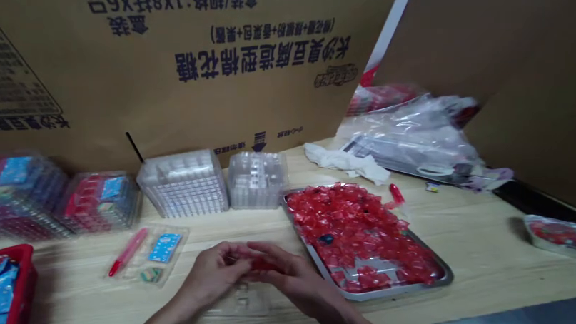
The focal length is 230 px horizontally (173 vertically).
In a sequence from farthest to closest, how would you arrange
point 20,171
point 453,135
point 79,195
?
point 453,135 > point 79,195 > point 20,171

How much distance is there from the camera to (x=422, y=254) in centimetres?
41.8

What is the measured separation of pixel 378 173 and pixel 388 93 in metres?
0.614

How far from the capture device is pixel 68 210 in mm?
315

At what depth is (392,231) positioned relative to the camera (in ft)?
1.532

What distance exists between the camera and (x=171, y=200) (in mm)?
411

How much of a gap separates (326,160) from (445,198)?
0.289m

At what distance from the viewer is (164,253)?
339mm

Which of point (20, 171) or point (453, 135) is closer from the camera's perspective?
point (20, 171)

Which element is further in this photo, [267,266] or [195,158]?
[195,158]

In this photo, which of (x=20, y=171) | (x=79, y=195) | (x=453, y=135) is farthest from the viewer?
(x=453, y=135)

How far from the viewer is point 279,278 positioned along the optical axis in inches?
10.17

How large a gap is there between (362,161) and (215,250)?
503mm

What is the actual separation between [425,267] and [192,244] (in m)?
0.403

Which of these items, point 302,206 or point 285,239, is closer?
point 285,239

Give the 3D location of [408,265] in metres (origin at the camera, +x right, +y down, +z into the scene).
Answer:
(0.197, 0.230, 0.394)

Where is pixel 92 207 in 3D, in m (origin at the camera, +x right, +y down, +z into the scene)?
(-0.360, 0.104, 0.340)

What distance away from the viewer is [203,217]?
17.65 inches

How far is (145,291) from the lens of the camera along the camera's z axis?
27.9 centimetres

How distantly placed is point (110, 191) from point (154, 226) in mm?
126

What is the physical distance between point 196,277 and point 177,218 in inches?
9.37

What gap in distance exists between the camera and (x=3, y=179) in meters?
0.272

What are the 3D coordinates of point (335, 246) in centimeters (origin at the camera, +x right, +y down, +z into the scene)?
(8.6, 20.4, 41.0)
